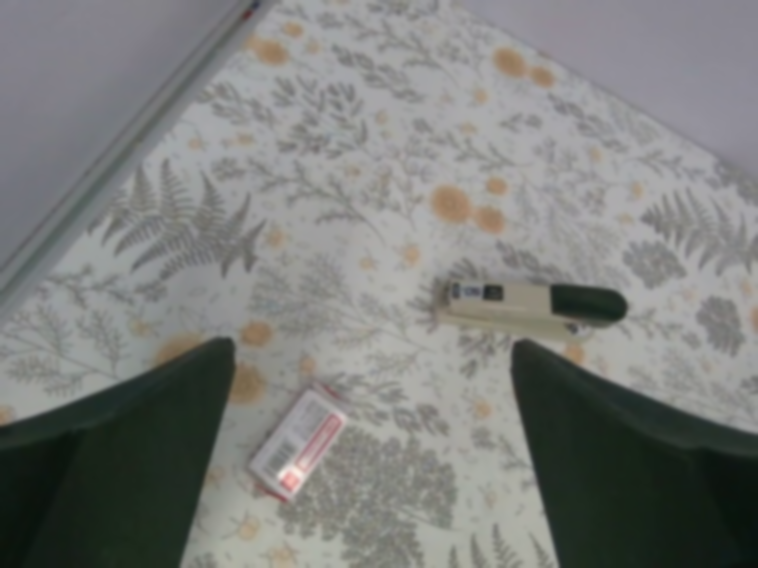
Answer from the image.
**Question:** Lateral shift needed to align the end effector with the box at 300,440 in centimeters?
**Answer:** left 5.3

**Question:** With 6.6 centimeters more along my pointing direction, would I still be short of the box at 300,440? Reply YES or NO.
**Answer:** NO

